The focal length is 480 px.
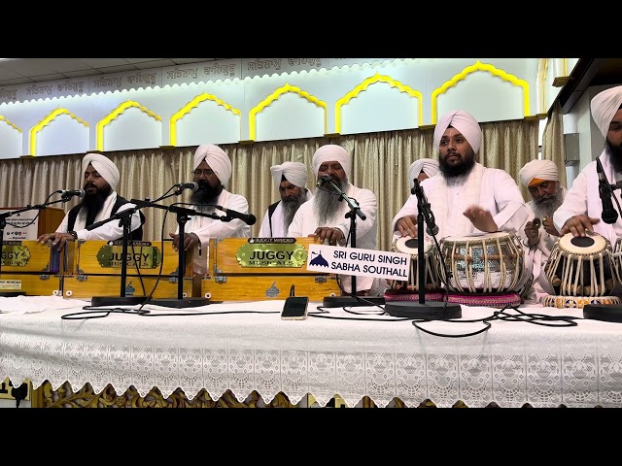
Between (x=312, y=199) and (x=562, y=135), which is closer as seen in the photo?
(x=312, y=199)

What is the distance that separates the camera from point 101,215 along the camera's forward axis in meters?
3.83

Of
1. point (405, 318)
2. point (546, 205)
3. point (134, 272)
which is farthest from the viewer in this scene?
point (546, 205)

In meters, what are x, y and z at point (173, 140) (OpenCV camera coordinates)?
(-1.95, -1.32, 6.80)

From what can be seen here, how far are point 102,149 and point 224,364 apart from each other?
21.4 ft

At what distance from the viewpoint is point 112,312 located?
1813 mm

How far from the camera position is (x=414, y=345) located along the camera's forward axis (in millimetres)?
1348

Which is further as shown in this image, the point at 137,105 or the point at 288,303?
the point at 137,105

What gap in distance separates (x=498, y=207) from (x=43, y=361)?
2.32 metres

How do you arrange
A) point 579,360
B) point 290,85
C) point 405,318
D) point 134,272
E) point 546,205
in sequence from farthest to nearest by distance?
point 290,85 → point 546,205 → point 134,272 → point 405,318 → point 579,360

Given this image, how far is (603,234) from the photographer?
230 cm

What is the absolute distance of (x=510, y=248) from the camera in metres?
2.00

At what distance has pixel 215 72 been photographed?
6.75 meters

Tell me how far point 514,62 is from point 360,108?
6.26 ft

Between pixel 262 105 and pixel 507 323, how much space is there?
559cm

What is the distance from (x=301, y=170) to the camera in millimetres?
4863

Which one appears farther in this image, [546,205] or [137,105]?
[137,105]

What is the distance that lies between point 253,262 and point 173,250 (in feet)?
1.36

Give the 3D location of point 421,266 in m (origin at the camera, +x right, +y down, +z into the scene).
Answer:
(0.37, 0.11, 1.58)

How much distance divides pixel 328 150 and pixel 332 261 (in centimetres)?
263

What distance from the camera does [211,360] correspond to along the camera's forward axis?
4.88ft

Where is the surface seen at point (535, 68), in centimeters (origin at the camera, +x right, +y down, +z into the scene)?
(265, -194, 563)

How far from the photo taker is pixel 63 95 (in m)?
7.37
